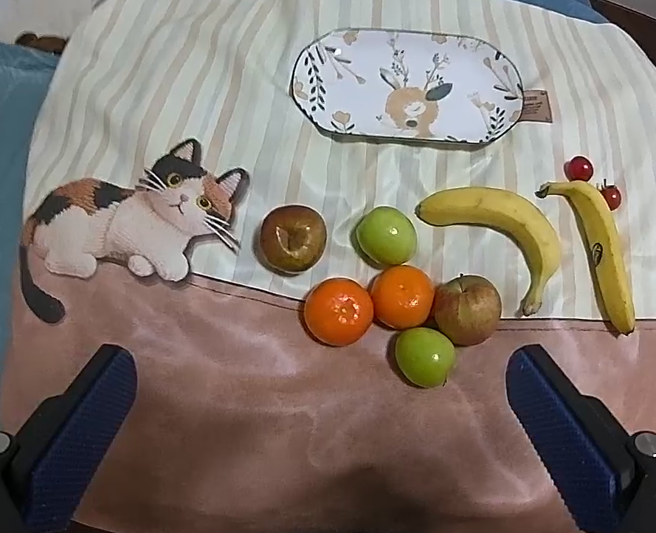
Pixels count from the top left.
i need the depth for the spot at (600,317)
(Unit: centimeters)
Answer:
42.1 cm
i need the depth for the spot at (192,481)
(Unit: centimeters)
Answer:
38.3 cm
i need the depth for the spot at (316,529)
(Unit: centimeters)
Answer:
38.6 cm
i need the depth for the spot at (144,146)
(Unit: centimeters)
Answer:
45.3 cm
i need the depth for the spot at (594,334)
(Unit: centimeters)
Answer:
41.7 cm
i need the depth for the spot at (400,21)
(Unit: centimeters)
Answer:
53.4 cm
